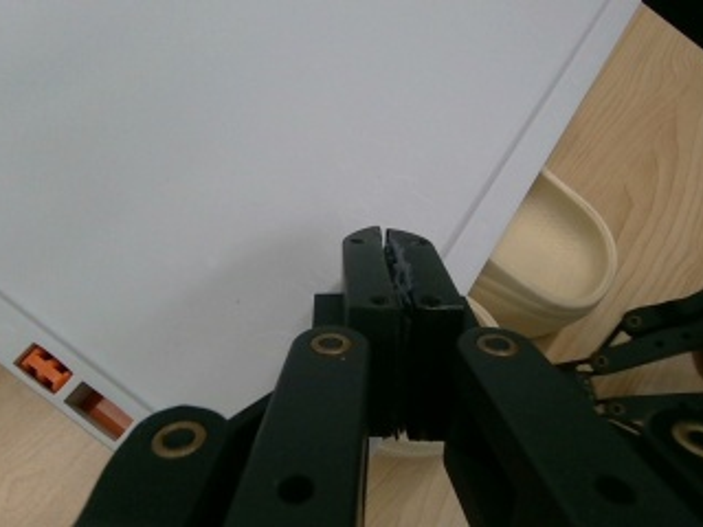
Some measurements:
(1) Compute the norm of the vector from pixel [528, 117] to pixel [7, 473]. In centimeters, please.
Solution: about 27.0cm
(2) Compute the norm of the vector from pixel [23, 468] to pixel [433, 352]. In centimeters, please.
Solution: about 23.8cm
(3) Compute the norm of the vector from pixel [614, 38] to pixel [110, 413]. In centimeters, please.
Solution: about 17.9cm
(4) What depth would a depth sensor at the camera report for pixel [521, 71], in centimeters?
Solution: about 14.8cm
